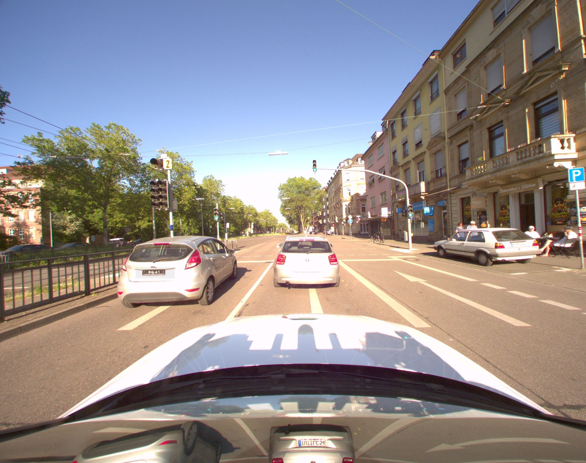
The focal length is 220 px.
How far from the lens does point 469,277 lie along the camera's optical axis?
6732mm

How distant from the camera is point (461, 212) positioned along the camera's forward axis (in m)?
15.3

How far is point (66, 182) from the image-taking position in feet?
82.8

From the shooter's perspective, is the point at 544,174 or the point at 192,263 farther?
the point at 544,174

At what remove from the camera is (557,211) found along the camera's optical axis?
32.2 ft

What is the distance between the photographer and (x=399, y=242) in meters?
21.7

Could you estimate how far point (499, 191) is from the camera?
1197 cm

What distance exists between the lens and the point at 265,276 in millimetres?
7293

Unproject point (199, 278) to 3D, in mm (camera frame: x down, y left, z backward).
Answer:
(932, 1918, -4317)

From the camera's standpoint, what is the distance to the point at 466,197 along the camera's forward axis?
14987mm

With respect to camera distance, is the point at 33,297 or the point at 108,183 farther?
the point at 108,183

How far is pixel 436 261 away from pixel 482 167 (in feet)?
21.6

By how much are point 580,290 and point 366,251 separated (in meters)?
9.82

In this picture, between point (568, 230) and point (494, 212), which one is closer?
point (568, 230)

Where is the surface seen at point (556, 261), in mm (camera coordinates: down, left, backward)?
(1163, -9717, -8231)

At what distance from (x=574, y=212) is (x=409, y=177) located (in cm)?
1413

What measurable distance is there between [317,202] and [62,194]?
166ft

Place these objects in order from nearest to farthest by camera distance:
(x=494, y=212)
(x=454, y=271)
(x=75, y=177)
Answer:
1. (x=454, y=271)
2. (x=494, y=212)
3. (x=75, y=177)

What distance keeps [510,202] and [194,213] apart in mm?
58128

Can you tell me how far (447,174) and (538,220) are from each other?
6.87 meters

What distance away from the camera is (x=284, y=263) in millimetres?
5453

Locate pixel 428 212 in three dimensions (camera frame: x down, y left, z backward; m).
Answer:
(-1.46, -10.91, -18.25)

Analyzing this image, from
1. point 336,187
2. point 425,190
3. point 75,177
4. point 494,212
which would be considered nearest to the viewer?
point 494,212
